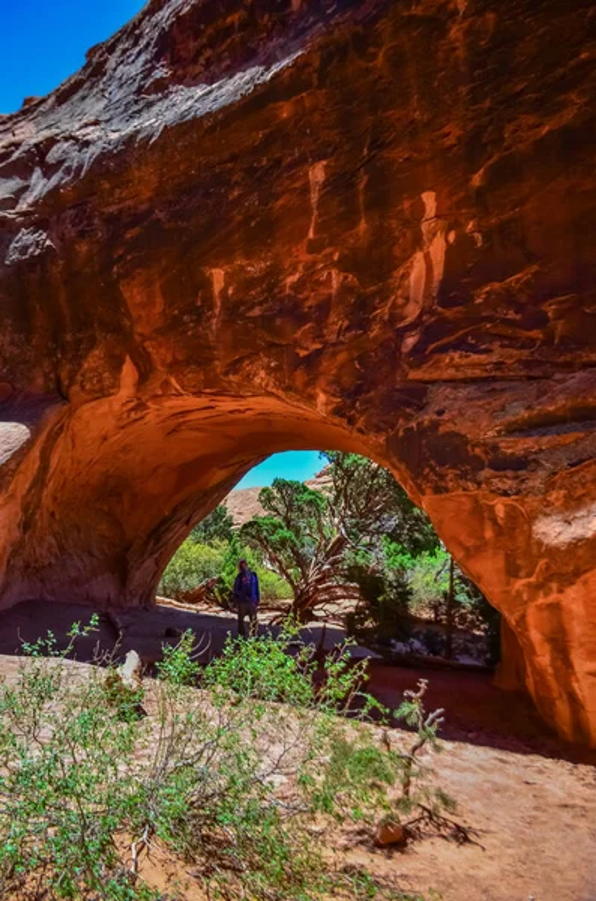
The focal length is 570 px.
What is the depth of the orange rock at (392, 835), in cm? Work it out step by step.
Edge pixels: (374, 835), (406, 835)
Actual size ≈ 18.3 cm
Size in the image = 406 − 374 = 32 px
Depth = focal length × actual size ÷ size in the image = 570 × 18.3 ÷ 32 = 326.0 cm
